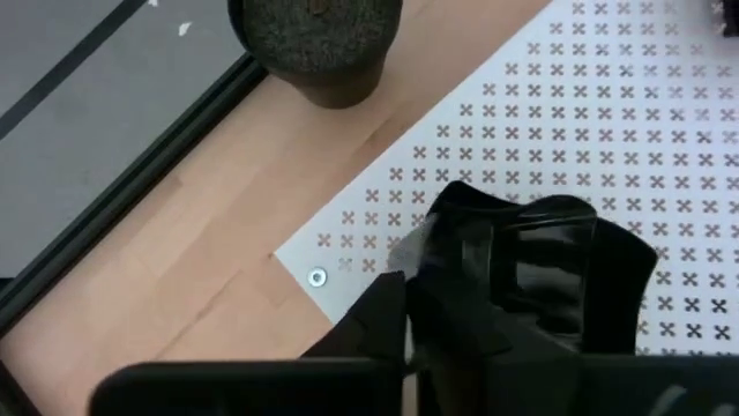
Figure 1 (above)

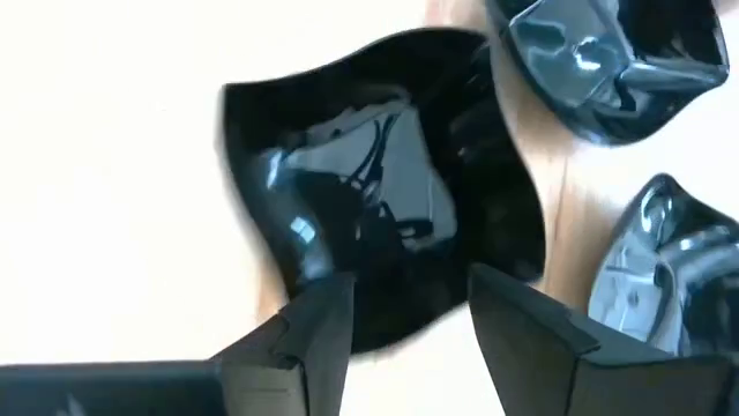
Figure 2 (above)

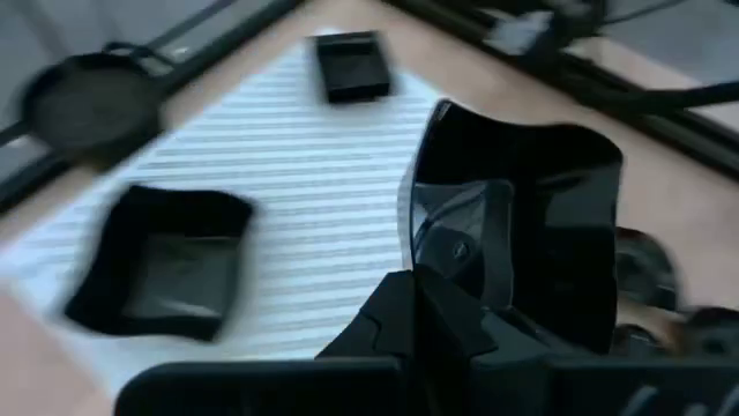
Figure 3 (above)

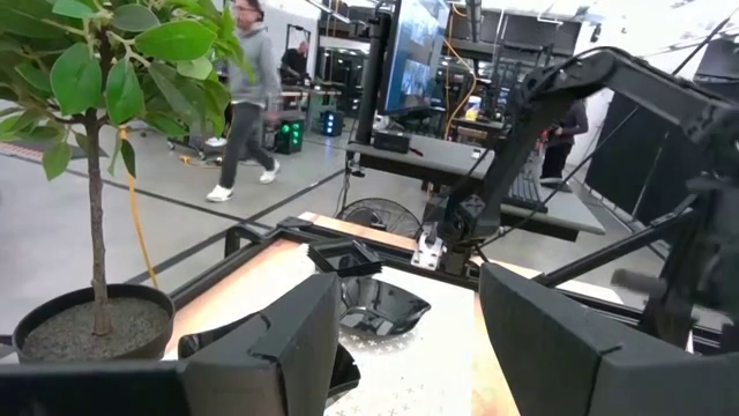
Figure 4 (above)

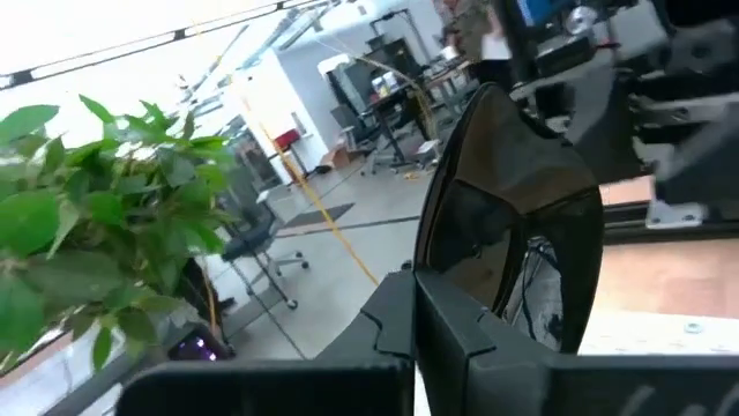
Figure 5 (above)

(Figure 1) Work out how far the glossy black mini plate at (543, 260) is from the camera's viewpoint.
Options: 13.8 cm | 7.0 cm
13.8 cm
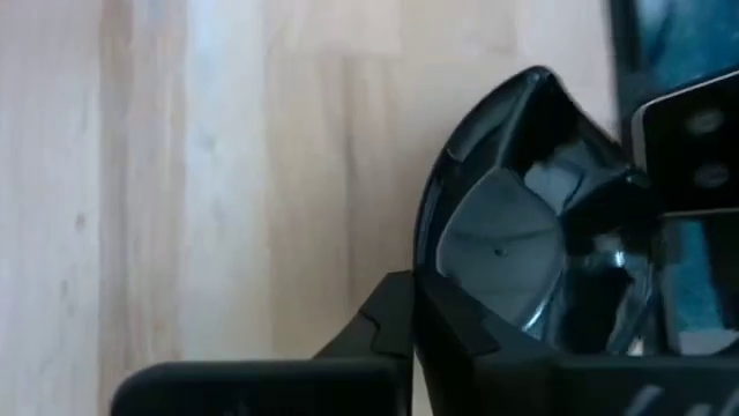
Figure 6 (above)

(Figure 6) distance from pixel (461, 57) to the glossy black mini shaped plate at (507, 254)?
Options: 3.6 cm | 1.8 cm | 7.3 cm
7.3 cm
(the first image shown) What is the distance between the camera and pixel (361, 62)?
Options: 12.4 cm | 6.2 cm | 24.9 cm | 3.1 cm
24.9 cm
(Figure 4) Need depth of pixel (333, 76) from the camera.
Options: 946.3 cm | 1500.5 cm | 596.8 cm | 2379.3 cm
596.8 cm
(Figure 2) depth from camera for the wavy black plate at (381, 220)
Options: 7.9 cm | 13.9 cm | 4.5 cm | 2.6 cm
13.9 cm
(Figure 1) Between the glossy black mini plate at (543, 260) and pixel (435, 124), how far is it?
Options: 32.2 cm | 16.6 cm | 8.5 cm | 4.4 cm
8.5 cm
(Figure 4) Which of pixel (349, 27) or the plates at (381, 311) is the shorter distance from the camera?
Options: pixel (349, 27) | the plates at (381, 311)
the plates at (381, 311)
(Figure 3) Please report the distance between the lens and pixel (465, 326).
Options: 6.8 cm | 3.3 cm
6.8 cm
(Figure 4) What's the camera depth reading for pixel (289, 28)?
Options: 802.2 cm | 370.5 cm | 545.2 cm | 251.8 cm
545.2 cm
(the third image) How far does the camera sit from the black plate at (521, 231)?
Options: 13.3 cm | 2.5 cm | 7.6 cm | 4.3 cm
13.3 cm
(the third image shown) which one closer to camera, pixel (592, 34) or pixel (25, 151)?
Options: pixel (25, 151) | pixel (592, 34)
pixel (25, 151)
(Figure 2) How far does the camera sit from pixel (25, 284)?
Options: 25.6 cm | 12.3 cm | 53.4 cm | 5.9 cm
12.3 cm
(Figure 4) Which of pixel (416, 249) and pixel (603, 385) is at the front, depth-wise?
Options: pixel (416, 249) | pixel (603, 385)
pixel (603, 385)
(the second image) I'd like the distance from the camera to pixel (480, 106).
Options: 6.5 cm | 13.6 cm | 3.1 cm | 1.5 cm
13.6 cm
